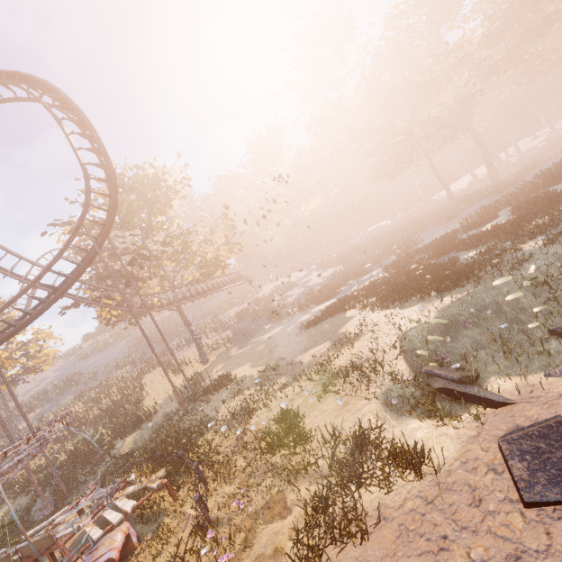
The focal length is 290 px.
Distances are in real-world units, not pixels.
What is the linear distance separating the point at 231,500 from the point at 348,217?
205ft

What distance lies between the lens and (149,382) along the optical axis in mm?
30778

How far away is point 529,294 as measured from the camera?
29.0 feet

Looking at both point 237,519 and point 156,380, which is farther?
point 156,380

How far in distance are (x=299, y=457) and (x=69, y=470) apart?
58.8 feet

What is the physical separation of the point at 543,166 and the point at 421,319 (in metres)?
48.4

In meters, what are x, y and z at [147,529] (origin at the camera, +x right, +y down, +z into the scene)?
(-3.86, 7.16, 8.28)

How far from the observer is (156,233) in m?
28.3

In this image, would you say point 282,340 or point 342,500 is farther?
point 282,340

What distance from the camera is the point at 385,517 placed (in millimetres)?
5136

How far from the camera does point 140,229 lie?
1072 inches

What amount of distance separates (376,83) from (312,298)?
131 ft

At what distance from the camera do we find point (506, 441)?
16.9ft

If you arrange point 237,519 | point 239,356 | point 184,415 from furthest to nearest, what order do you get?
point 239,356 → point 184,415 → point 237,519

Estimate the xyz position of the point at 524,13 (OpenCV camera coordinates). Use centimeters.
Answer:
(3291, -3619, 3917)

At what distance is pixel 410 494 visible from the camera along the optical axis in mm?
5307

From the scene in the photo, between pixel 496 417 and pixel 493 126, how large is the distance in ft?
292

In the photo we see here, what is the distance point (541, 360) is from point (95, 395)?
38296 millimetres

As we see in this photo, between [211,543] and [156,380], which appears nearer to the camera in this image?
[211,543]

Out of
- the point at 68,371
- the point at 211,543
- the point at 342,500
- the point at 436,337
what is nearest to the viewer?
the point at 342,500

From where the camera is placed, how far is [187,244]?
78.0ft

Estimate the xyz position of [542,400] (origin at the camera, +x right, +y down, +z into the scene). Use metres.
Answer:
(5.18, 2.36, 5.71)

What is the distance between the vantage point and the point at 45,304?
1581cm
